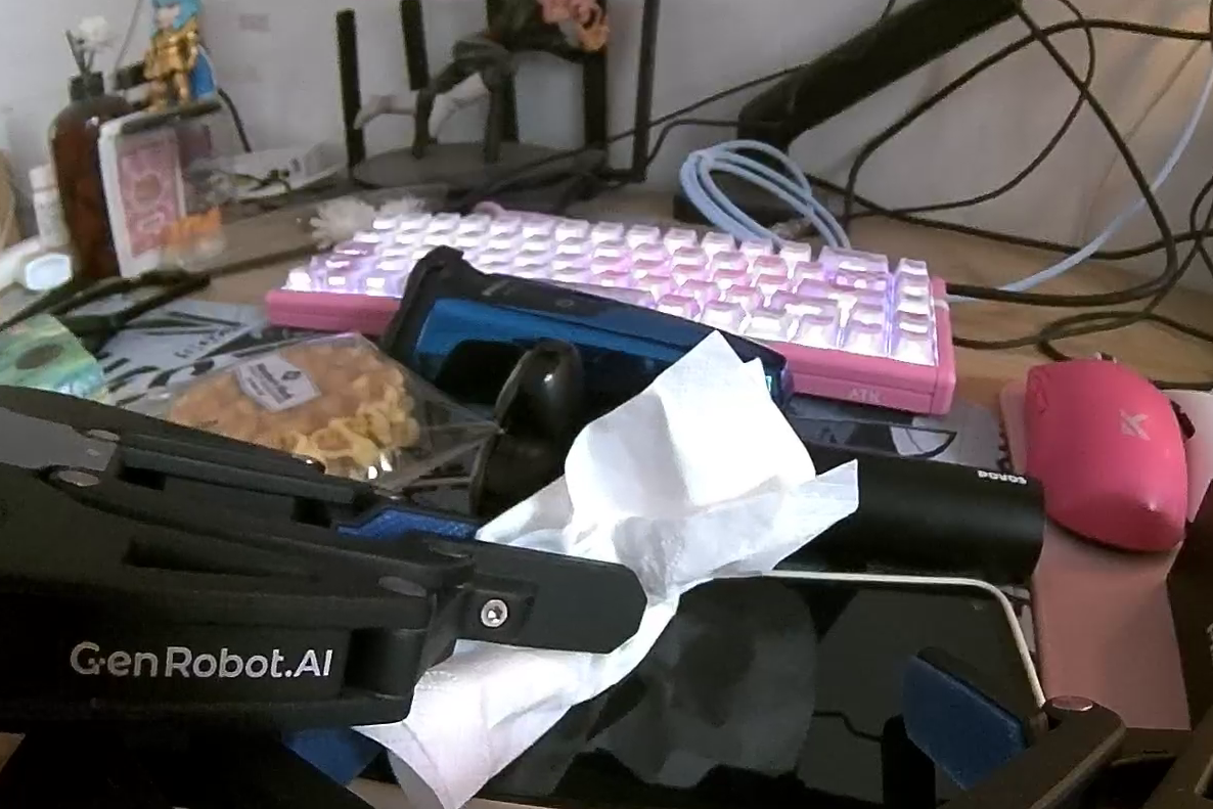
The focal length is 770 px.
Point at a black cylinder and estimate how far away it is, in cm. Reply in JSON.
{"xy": [931, 513], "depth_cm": 18.9}
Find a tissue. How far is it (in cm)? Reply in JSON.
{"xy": [665, 503], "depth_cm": 15.8}
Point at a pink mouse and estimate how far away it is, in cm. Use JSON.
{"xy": [1105, 452], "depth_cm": 21.5}
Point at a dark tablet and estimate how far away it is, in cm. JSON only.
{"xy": [849, 687], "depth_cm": 16.1}
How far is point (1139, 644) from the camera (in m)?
0.18
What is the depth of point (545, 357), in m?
0.20
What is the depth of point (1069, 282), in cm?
44.0
